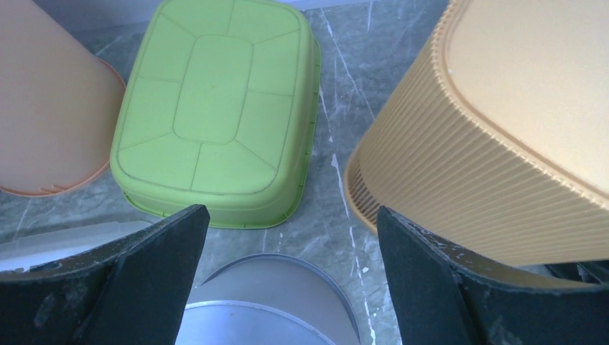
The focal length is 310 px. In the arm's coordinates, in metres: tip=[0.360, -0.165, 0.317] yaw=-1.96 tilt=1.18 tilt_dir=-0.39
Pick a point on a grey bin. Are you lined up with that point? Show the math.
Grey bin: at (269, 302)
Where the gripper would land, going straight down: (296, 249)
Gap right in the image ~ -0.013 m
Gap up in the image ~ -0.047 m
Image right, in the arm's axes = (cos(yaw), sin(yaw)) = (cos(-1.96), sin(-1.96)) = (-0.379, -0.925)
Image up, in the arm's axes = (-sin(yaw), cos(yaw)) = (0.925, -0.379)
Move = gap right * image right + gap up * image up = -0.013 * (-0.379, -0.925) + (-0.047) * (0.925, -0.379) = (-0.039, 0.030) m
Goal = tip + move = (0.360, -0.165) + (-0.039, 0.030) = (0.321, -0.135) m
Length of the move = sqrt((-0.039)**2 + 0.030**2) = 0.049 m
Lined up (within 0.02 m)? 0.049 >= 0.02, so no
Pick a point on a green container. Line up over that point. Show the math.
Green container: at (212, 144)
Where the gripper would land, going straight down: (296, 249)
Gap right in the image ~ -0.110 m
Gap up in the image ~ 0.124 m
Image right, in the arm's axes = (cos(yaw), sin(yaw)) = (cos(-1.96), sin(-1.96)) = (-0.379, -0.925)
Image up, in the arm's axes = (-sin(yaw), cos(yaw)) = (0.925, -0.379)
Move = gap right * image right + gap up * image up = -0.110 * (-0.379, -0.925) + 0.124 * (0.925, -0.379) = (0.156, 0.055) m
Goal = tip + move = (0.360, -0.165) + (0.156, 0.055) = (0.516, -0.110) m
Length of the move = sqrt(0.156**2 + 0.055**2) = 0.165 m
Lined up before the move (within 0.02 m)? 0.165 >= 0.02, so no
